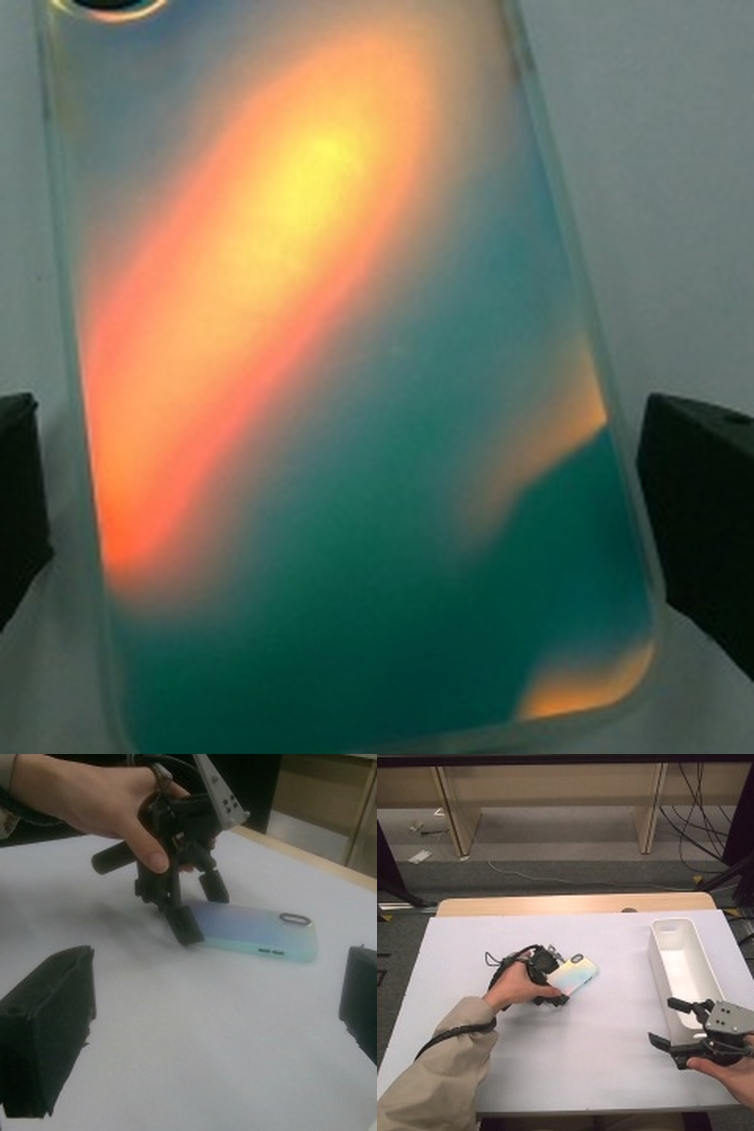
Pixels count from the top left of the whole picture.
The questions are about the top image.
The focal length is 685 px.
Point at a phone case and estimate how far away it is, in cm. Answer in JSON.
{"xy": [337, 378], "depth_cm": 10.3}
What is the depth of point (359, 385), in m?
0.10
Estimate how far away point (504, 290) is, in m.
0.11
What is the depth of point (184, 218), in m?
0.11
